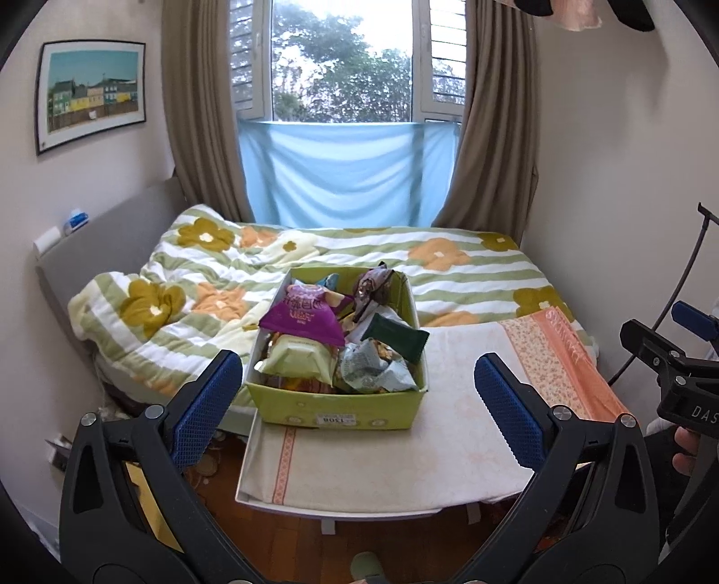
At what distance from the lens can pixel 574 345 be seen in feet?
1.399

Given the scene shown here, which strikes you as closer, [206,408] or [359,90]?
[206,408]

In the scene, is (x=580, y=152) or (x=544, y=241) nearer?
(x=580, y=152)

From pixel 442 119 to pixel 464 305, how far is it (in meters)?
1.001

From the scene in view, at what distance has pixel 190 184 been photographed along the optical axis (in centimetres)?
113.0

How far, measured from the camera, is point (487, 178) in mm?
1263

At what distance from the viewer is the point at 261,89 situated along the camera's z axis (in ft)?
3.691

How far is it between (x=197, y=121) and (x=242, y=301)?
0.933 metres

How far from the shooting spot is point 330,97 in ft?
3.918

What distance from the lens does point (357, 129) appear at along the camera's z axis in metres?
1.222

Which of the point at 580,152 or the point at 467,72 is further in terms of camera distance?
the point at 467,72

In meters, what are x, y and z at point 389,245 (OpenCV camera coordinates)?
(0.125, -0.135, 1.167)

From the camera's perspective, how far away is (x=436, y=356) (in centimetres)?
47.7

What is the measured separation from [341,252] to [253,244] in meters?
0.391

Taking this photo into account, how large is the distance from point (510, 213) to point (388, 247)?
72.6 cm

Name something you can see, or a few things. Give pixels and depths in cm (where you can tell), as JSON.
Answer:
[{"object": "dark green packet", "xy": [397, 339], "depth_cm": 35.8}, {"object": "towel-covered table", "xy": [381, 463], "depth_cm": 30.9}, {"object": "green-striped flowered duvet", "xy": [450, 264], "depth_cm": 105.0}, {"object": "crumpled wrapper", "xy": [372, 368], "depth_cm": 30.7}, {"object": "purple bag", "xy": [306, 315], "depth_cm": 35.9}, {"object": "grey headboard", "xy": [111, 233]}]

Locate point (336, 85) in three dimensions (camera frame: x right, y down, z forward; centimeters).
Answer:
(-12.3, -97.7, 116.7)

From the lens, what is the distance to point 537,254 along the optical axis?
3.822ft
